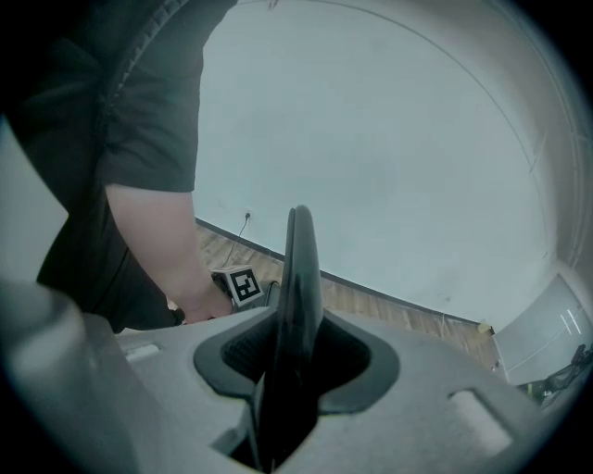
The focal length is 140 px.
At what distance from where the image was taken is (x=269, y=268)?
3.965 feet

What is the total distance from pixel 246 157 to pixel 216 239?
30.85 inches

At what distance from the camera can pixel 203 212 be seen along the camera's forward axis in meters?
1.23

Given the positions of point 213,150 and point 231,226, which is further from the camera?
point 231,226

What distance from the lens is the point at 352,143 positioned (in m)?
0.70

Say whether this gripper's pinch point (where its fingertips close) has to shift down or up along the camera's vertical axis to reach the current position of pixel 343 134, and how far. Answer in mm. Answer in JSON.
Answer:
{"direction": "up", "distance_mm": 655}

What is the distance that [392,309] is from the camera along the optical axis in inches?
50.62

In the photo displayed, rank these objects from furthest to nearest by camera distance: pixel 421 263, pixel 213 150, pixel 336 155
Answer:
pixel 421 263
pixel 213 150
pixel 336 155

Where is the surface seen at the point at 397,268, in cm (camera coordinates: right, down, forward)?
(90.8, 27.8, 110.7)

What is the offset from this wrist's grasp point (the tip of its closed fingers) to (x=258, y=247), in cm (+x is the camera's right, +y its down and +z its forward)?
(-37.6, 4.1, 118.4)

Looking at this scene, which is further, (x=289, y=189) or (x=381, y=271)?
(x=381, y=271)

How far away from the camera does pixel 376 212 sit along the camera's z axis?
0.90 metres

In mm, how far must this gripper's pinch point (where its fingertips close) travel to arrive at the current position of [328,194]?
901

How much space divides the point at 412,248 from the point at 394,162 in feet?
2.35

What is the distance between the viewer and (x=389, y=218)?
897mm

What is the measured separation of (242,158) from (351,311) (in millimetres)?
1536

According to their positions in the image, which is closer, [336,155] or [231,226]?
[336,155]

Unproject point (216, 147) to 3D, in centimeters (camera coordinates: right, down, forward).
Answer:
(-61.9, -68.0, 85.7)

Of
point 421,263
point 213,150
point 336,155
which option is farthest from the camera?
point 421,263

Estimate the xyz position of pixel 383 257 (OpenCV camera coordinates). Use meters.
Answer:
(0.725, 0.173, 1.086)

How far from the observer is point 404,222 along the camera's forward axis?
0.88m

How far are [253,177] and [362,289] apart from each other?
1438 mm

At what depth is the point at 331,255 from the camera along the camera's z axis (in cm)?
118.4

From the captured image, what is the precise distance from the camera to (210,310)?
0.20 metres

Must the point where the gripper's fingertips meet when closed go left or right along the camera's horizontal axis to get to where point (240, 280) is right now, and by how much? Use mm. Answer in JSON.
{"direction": "left", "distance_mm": 96}

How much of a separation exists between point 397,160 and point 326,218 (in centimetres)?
60.6

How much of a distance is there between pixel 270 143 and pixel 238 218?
68.3 centimetres
